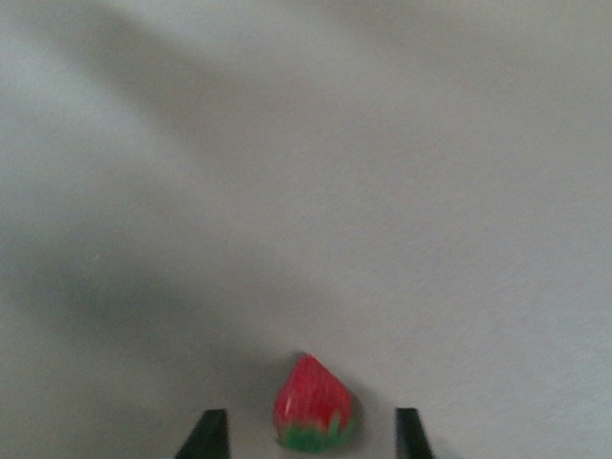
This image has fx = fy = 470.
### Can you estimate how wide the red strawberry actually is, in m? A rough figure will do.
Close to 0.03 metres.

